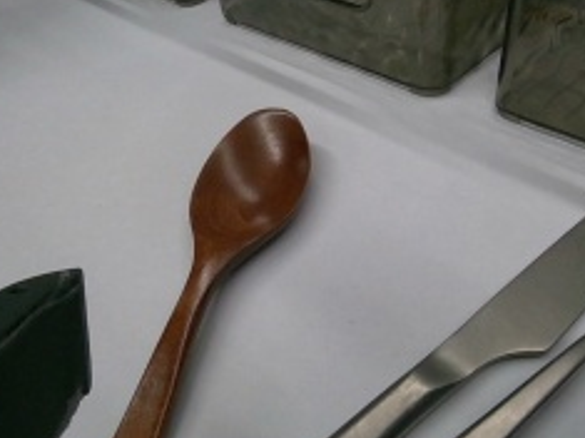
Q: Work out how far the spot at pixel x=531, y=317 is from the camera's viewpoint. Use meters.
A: That's 0.151 m.
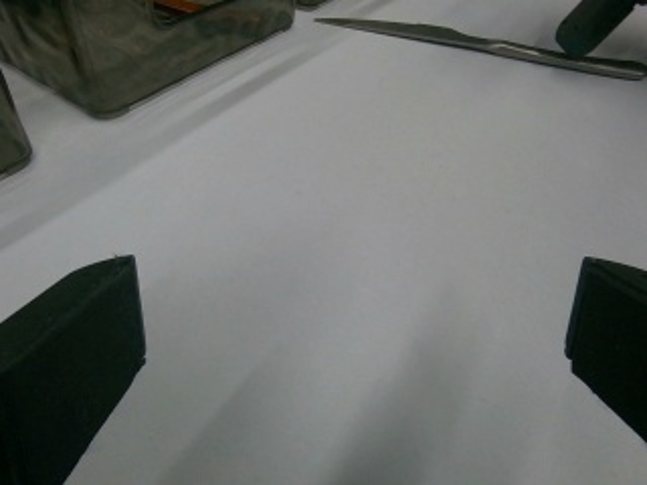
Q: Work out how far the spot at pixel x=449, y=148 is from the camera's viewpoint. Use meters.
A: That's 0.223 m.
